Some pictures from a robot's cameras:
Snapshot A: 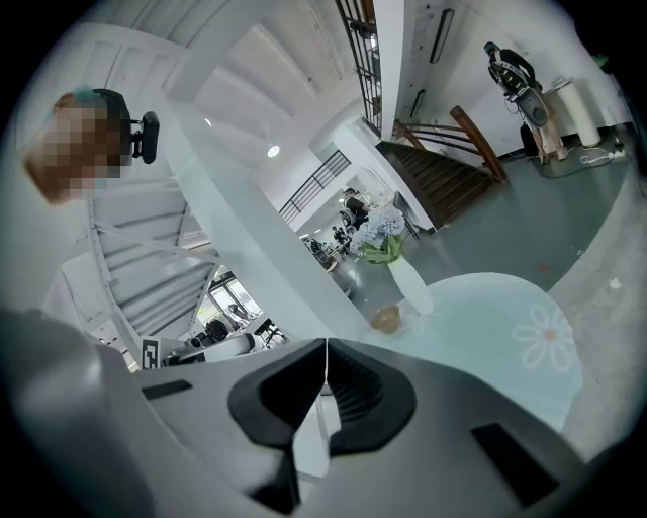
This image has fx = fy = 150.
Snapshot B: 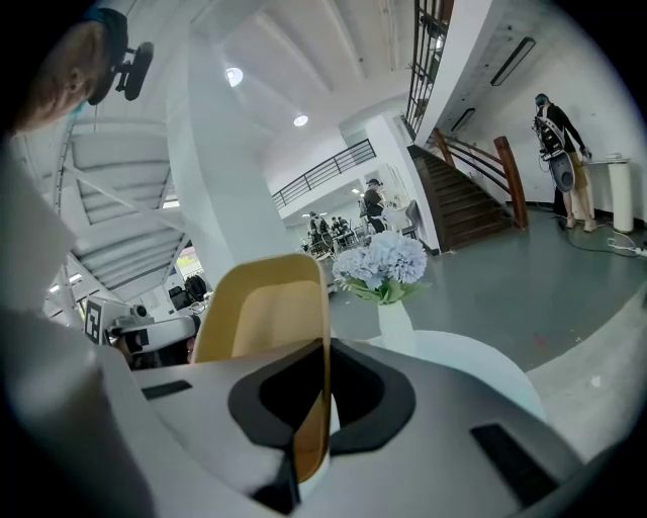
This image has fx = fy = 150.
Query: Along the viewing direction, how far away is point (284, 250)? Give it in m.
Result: Roughly 0.52 metres.
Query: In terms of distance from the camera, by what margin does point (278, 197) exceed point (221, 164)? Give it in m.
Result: Roughly 5.15 metres.
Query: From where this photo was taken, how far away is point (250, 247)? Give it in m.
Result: Roughly 0.40 metres.
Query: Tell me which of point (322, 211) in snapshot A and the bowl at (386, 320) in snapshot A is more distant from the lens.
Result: Point (322, 211) in snapshot A.
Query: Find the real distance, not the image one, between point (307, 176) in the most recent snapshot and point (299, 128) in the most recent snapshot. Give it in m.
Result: Roughly 1.62 metres.
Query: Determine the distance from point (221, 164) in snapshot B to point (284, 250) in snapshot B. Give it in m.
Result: Roughly 0.34 metres.
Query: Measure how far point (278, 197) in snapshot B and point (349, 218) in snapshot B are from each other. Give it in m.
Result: Roughly 2.84 metres.
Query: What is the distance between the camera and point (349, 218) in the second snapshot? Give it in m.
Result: Roughly 4.97 metres.
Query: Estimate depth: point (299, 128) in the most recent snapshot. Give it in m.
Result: Roughly 4.00 metres.
